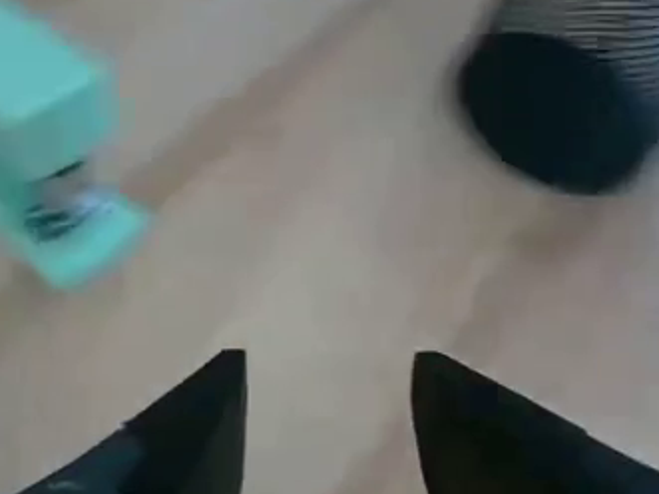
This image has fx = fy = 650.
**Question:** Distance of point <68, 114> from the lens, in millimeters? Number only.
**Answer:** 149

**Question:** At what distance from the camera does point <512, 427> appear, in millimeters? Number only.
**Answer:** 79

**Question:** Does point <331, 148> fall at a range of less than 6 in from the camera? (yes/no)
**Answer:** No

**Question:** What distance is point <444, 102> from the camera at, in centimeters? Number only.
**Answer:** 25.8

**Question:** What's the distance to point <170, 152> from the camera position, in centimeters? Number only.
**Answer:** 21.1

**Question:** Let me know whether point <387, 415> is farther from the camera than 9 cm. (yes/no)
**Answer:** Yes

